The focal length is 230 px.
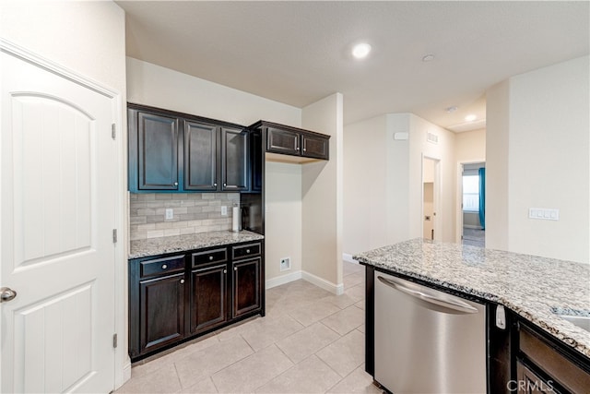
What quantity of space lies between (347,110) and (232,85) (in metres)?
2.02

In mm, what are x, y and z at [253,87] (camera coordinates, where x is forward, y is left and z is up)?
(3045, 553, 1478)

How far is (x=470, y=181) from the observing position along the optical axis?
32.7 feet

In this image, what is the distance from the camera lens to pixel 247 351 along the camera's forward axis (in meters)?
2.08

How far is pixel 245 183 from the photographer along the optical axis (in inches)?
108

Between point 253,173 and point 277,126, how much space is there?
2.14 ft

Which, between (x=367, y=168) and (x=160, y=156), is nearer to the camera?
(x=160, y=156)

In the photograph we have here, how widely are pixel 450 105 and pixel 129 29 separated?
4.43 meters

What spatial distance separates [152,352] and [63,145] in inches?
70.5

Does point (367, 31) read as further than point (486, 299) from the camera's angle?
Yes

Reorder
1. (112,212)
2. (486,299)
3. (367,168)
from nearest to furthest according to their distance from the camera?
(486,299) < (112,212) < (367,168)

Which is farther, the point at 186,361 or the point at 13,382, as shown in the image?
the point at 186,361

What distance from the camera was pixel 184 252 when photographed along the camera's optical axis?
6.84ft

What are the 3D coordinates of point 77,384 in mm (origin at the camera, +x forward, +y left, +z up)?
(1444, 1388, -1196)

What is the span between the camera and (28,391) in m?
1.21

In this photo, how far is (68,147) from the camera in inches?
54.9

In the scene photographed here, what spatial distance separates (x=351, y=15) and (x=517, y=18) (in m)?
1.36

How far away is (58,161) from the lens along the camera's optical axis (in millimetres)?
1342

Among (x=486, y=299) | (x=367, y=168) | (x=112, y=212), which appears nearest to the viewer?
(x=486, y=299)

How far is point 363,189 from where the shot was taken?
183 inches

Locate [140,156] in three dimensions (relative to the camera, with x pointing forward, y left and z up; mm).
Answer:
(2057, 1405, 369)

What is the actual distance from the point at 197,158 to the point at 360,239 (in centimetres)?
354

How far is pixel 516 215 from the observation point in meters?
2.79
